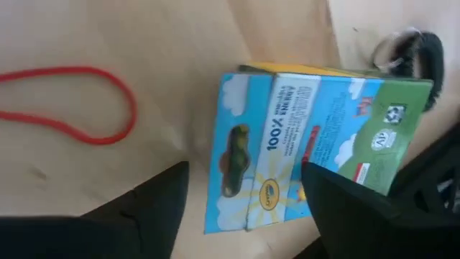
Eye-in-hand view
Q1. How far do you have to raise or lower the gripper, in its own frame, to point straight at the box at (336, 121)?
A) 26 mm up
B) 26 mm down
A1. A

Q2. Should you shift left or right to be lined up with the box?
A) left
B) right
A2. B

